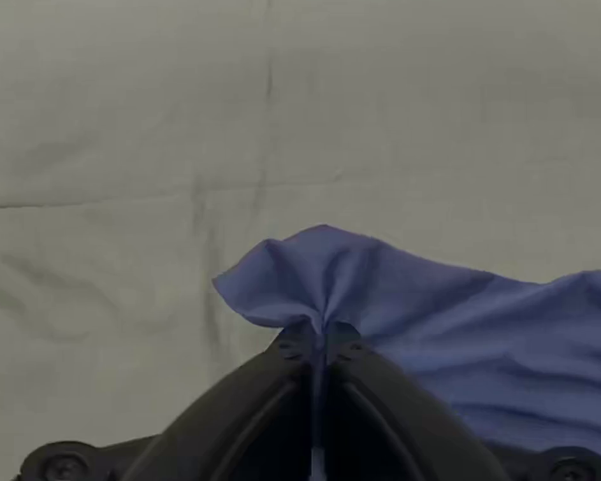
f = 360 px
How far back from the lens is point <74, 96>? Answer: Close to 290mm.
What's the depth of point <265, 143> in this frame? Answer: 255mm from the camera.
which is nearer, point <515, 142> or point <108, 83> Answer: That's point <515, 142>.
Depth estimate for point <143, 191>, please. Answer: I'd say 248mm.
